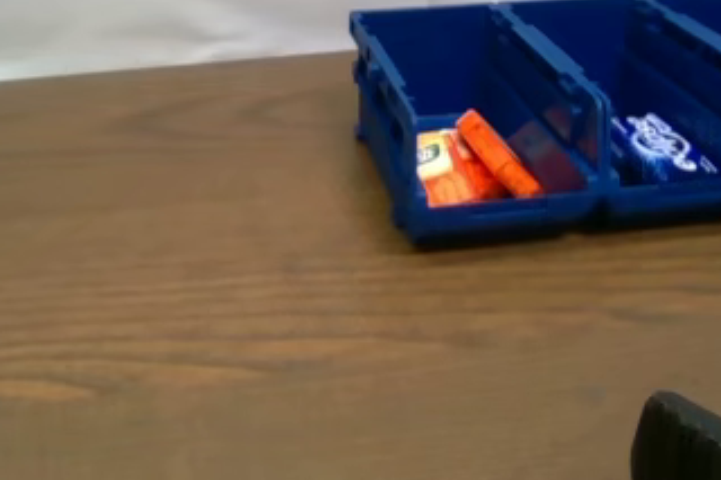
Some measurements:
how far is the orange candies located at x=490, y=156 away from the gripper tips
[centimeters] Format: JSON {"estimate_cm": 33.6}
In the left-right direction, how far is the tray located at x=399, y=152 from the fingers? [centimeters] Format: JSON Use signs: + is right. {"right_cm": 5.4}
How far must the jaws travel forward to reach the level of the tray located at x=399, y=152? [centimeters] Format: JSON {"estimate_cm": 29.1}
